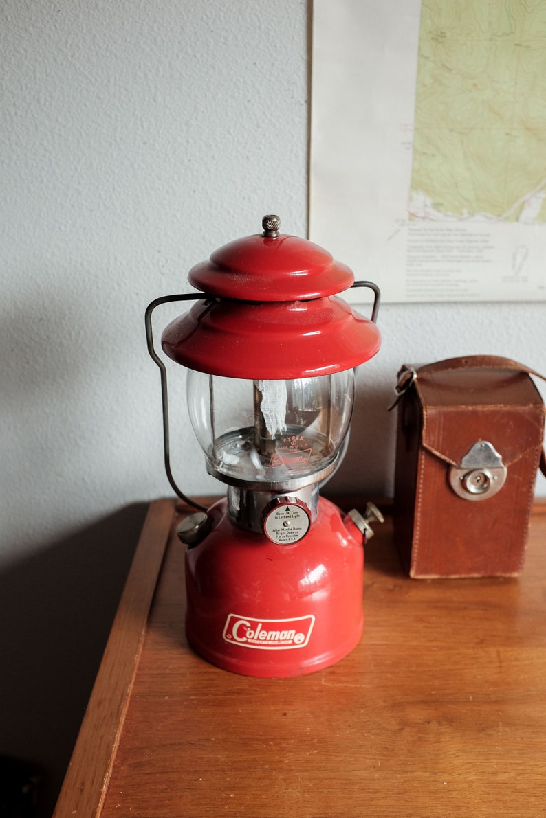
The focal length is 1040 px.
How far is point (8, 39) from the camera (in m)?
0.81
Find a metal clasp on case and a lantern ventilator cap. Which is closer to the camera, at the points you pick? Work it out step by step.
Metal clasp on case: pixel (478, 472), depth: about 82.9 cm
Lantern ventilator cap: pixel (271, 312), depth: about 69.6 cm
Comparison: 69.6 < 82.9
Answer: lantern ventilator cap
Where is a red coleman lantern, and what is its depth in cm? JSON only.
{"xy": [271, 455], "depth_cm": 77.8}
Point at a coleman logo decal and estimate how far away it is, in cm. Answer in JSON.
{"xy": [267, 632], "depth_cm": 75.9}
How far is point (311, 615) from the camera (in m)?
0.76
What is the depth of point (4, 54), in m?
0.81
